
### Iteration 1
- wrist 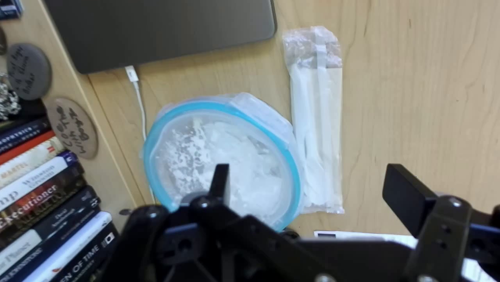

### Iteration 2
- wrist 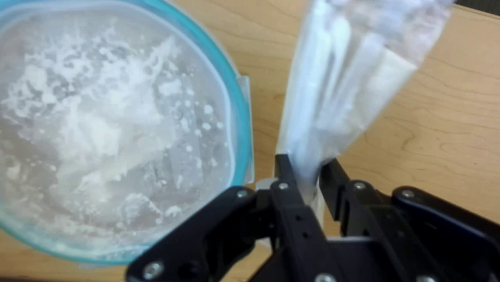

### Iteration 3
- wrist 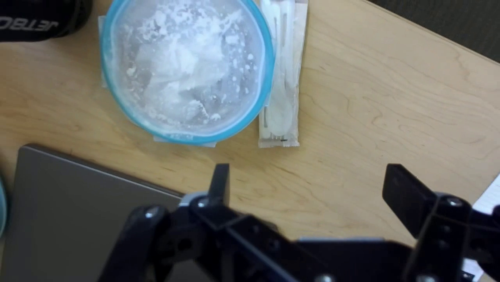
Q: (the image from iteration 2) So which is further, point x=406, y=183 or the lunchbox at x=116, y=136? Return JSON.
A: {"value": "point x=406, y=183"}
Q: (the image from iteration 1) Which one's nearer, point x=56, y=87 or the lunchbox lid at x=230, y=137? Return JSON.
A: {"value": "lunchbox lid at x=230, y=137"}
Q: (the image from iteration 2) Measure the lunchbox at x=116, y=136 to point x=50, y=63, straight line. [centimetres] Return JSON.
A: {"value_cm": 4.8}
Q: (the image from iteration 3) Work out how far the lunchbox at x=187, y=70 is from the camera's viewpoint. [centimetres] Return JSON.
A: {"value_cm": 27.6}
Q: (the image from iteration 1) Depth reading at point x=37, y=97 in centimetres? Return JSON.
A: {"value_cm": 37.2}
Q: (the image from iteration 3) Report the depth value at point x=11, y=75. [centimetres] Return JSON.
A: {"value_cm": 35.0}
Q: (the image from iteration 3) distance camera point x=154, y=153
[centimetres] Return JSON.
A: {"value_cm": 38.6}
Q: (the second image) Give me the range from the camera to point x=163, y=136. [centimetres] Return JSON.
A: {"value_cm": 16.6}
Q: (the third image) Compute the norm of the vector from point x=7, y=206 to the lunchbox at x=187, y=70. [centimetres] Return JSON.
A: {"value_cm": 33.7}
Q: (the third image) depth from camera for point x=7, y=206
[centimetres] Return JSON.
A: {"value_cm": 39.4}
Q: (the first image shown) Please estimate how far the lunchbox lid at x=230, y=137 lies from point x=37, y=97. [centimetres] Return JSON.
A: {"value_cm": 28.7}
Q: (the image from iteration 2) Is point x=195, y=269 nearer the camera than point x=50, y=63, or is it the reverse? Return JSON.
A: {"value": "point x=195, y=269"}
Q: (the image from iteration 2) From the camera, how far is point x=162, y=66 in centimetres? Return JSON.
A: {"value_cm": 15.1}
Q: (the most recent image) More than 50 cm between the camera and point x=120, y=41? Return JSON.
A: {"value": false}
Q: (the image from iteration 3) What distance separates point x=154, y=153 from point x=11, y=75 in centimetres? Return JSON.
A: {"value_cm": 19.1}
